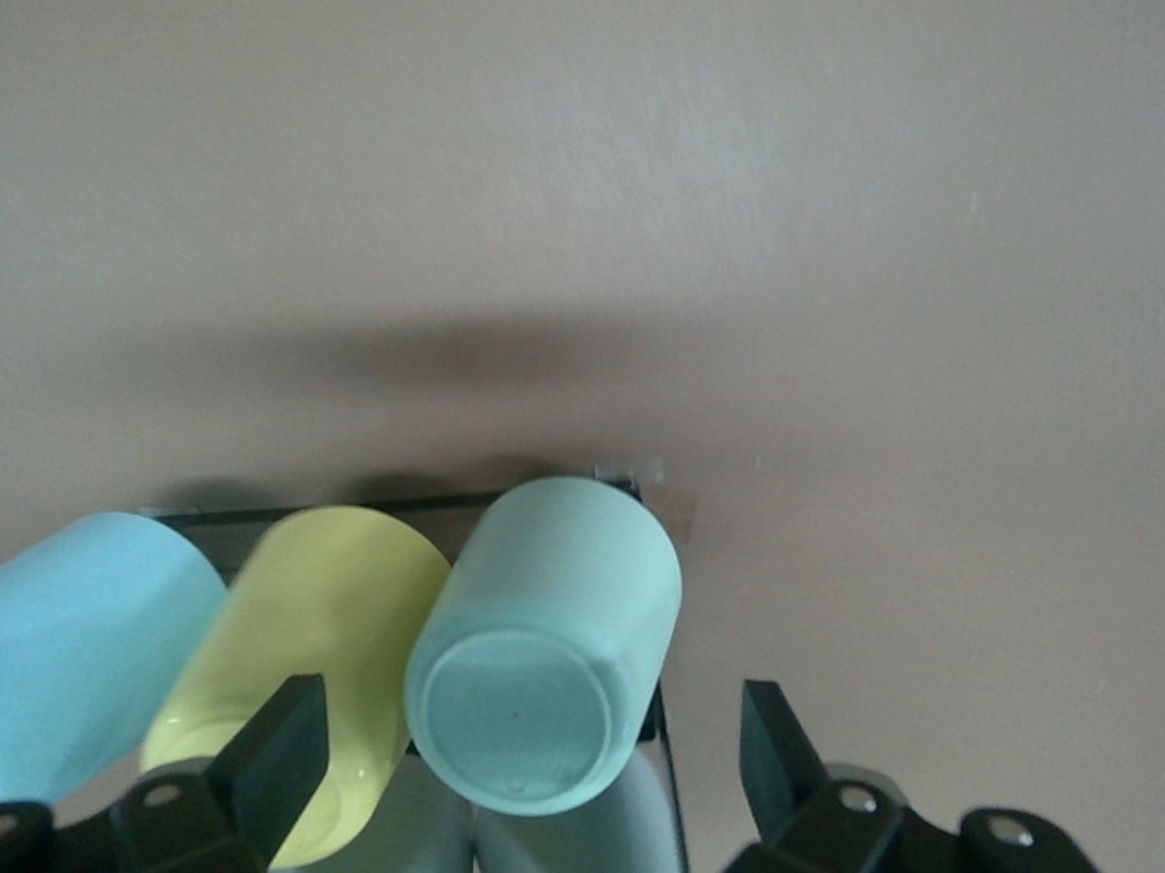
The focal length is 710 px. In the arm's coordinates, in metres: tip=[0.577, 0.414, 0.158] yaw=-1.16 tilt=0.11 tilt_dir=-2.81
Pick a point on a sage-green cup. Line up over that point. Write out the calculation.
Sage-green cup: pixel (548, 635)
Spot straight below the gripper: (541, 692)
Error right in the image: about 0.002 m
Error up in the image: about 0.014 m
Image right, in the arm's axes = (cos(yaw), sin(yaw)) = (cos(-1.16), sin(-1.16)) = (0.399, -0.917)
Image up, in the arm's axes = (-sin(yaw), cos(yaw)) = (0.917, 0.399)
Move = error right * image right + error up * image up = 0.002 * (0.399, -0.917) + 0.014 * (0.917, 0.399) = (0.014, 0.004) m
Target = tip + move = (0.577, 0.414) + (0.014, 0.004) = (0.591, 0.418) m
Length of the move = sqrt(0.014^2 + 0.004^2) = 0.015 m
Already lined up (within 0.02 m)? 0.015 < 0.02, so yes
